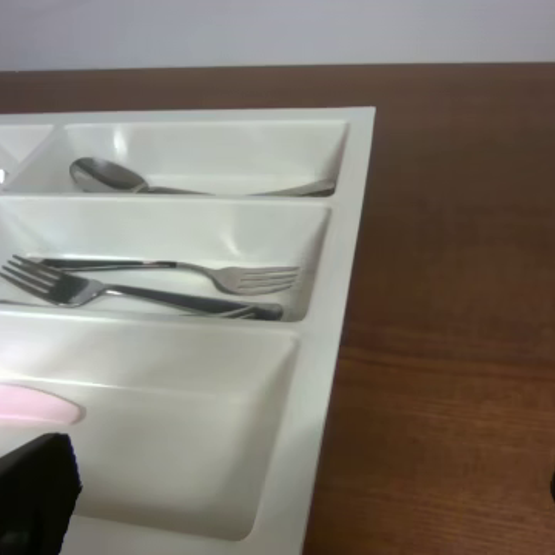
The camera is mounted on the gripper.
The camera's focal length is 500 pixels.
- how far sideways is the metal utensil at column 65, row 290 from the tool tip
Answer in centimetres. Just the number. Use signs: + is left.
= +16.5
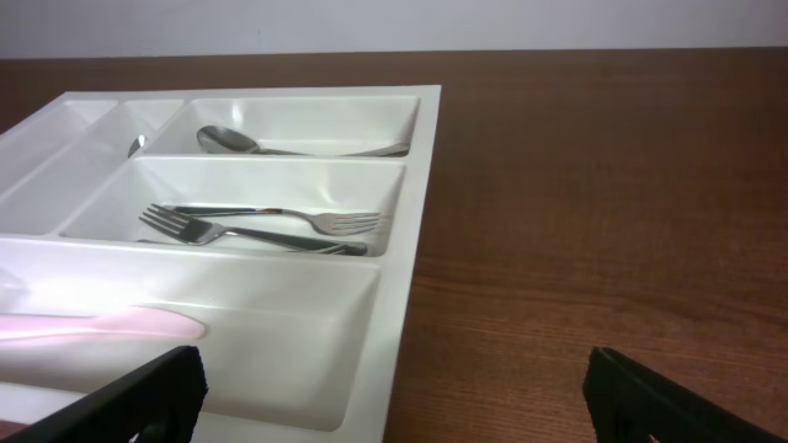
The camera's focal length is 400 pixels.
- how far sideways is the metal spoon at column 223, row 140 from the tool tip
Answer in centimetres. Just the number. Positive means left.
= +17.1
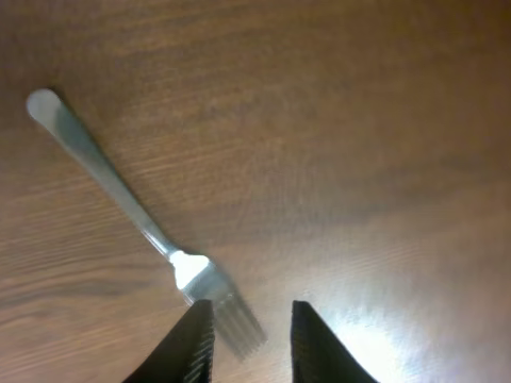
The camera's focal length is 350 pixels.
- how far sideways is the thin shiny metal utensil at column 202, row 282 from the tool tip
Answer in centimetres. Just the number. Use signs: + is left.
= +2.8
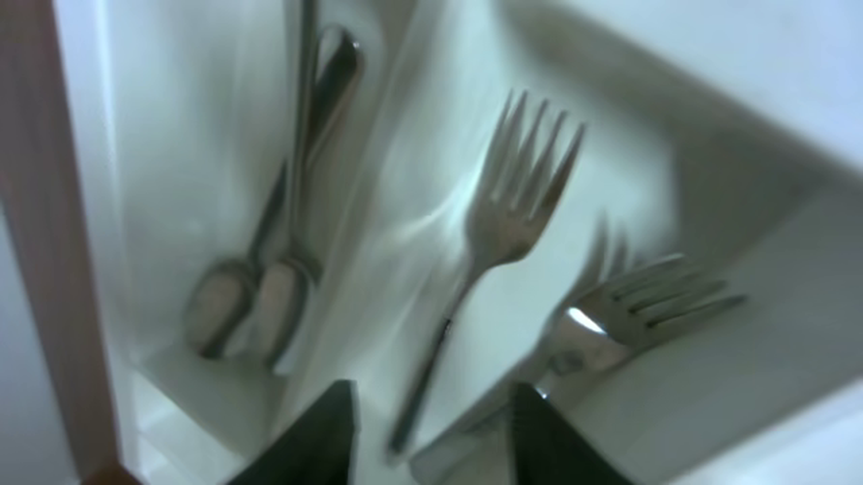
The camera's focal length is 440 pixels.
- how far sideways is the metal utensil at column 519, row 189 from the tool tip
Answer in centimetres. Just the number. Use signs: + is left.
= -2.9
